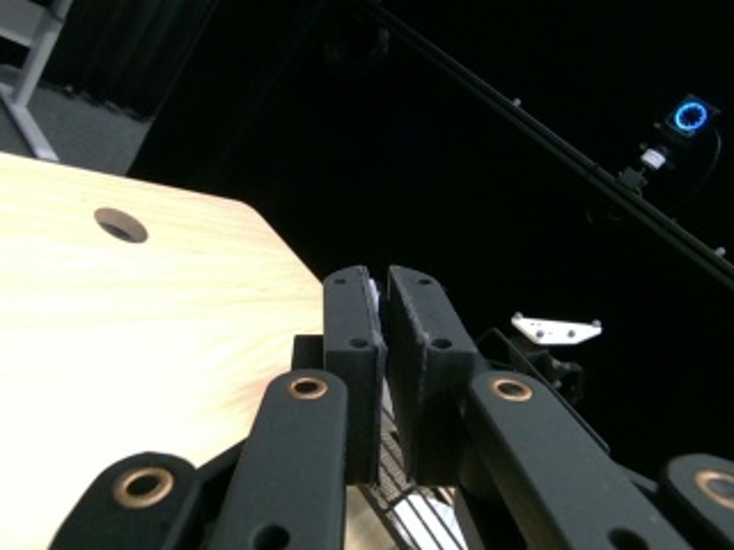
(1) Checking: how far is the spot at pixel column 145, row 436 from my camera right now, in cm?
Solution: Roughly 28.4 cm.
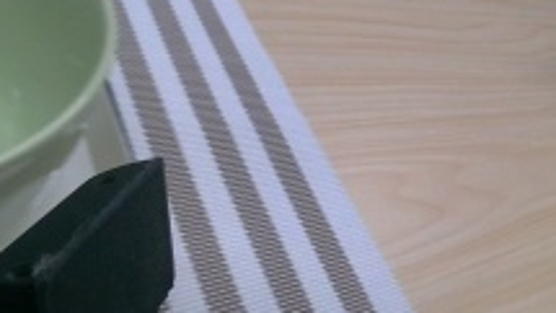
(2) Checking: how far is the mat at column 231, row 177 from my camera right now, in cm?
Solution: Roughly 22.1 cm.
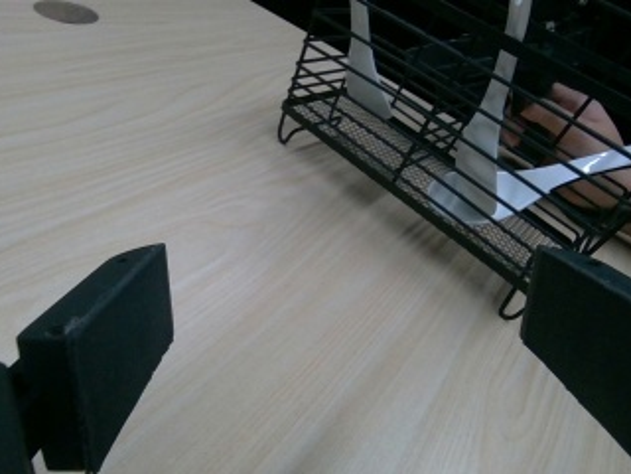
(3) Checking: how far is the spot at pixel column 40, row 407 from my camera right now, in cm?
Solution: Roughly 6.1 cm.
